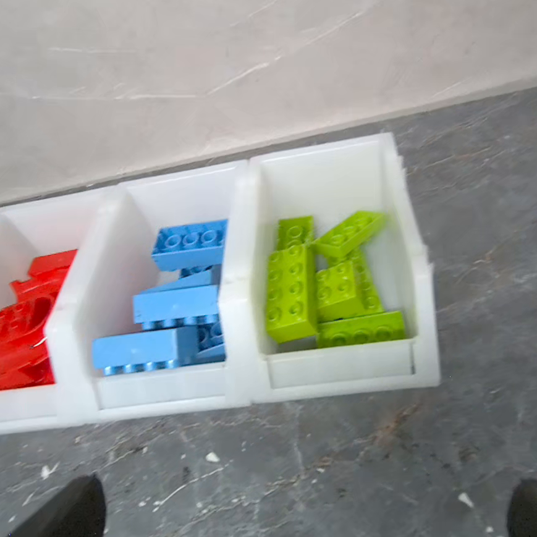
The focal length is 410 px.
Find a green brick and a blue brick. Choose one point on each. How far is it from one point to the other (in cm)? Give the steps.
Green brick: pixel (360, 227), depth ~ 35.1 cm
Blue brick: pixel (146, 350), depth ~ 27.5 cm
Difference across the image ~ 17.2 cm
Depth difference = 35.1 - 27.5 = 7.6 cm
Total distance = sqrt(difference across the image**2 + depth difference**2) = sqrt(17.2**2 + 7.6**2) = 18.8 cm
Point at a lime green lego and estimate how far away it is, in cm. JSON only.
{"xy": [290, 312], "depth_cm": 27.7}
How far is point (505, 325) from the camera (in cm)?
29.8
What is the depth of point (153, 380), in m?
0.28
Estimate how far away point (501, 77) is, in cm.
50.1
